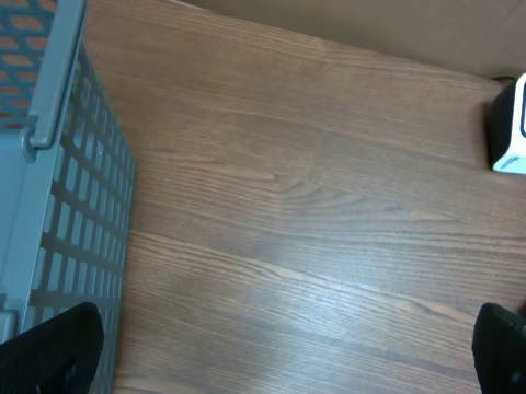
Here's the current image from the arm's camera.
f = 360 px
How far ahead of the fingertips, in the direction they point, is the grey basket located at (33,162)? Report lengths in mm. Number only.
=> 125
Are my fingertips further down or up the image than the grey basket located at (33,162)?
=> down
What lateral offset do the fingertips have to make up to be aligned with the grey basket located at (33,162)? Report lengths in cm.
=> left: 14.7
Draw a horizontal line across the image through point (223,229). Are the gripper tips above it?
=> no
